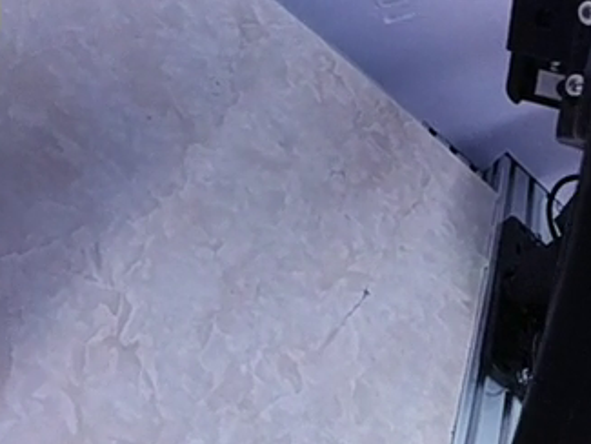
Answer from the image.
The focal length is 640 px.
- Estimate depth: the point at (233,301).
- 36.6 centimetres
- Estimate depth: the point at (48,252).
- 31.5 centimetres
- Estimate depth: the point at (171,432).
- 29.8 centimetres
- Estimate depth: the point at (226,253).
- 38.3 centimetres
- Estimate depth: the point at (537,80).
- 17.2 centimetres
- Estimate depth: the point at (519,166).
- 69.2 centimetres
